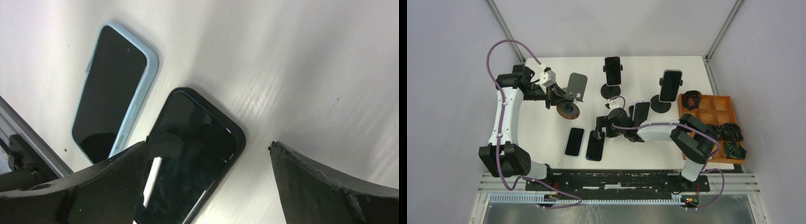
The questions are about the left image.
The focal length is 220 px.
**Question:** sideways move needed to align with the phone at x=192, y=151 (cm)? Just the number. Use signs: + is right.
**Answer:** -1.3

**Question:** How far forward of the tool tip is the phone at x=192, y=151, along the tool axis (cm)? Just the number.
**Answer:** 1.2

